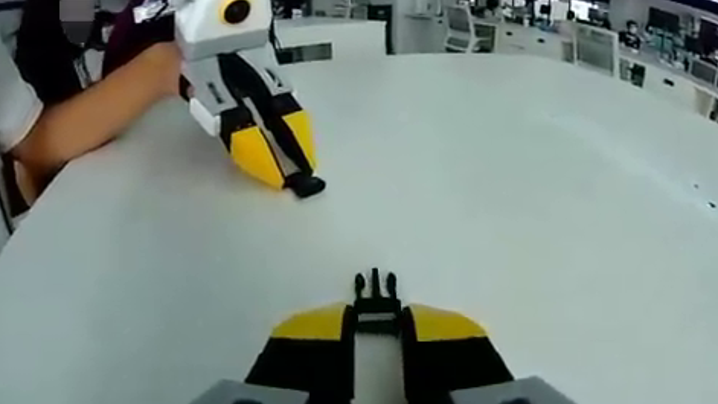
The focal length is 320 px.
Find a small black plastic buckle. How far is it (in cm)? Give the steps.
Position in the image: (377, 311)
Endpoints: (355, 302), (400, 302)
Size in pixels = 400 − 355 = 45 px
Physical size ≈ 1.9 cm
Distance = focal length × physical size ÷ size in pixels = 320 × 1.9 ÷ 45 = 13.5 cm
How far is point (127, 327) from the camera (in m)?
0.104
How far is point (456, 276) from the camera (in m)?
0.146
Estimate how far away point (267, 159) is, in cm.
20.9
